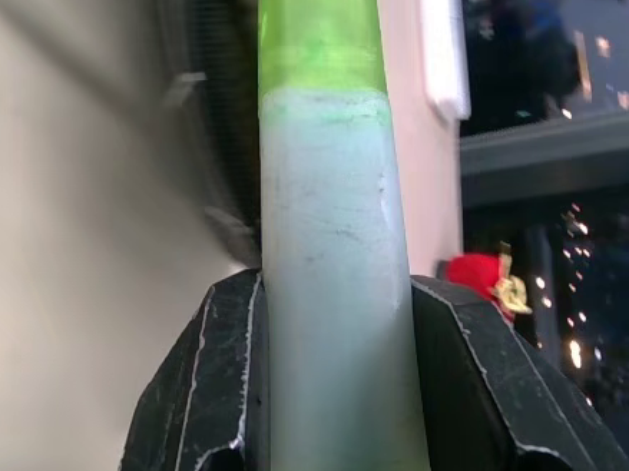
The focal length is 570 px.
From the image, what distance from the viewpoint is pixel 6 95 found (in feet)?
0.48

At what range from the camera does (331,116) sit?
9.5cm

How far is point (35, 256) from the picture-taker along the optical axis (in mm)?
145

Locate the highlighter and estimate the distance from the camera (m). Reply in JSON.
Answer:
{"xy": [337, 302], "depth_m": 0.084}

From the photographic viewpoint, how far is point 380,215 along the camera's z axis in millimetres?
90

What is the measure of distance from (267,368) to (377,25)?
6.9 cm

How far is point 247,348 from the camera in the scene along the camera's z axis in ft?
0.23

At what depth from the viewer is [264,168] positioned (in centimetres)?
9.5

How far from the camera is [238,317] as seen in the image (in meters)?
0.08

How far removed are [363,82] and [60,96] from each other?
0.10 m

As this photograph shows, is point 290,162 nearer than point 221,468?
No

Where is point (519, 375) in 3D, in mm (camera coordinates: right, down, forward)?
(23, 16, 66)

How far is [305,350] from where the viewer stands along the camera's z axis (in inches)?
3.25

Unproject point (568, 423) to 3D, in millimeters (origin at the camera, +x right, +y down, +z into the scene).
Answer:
(27, 20, 60)

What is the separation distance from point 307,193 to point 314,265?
0.039 ft

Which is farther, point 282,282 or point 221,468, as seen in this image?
point 282,282
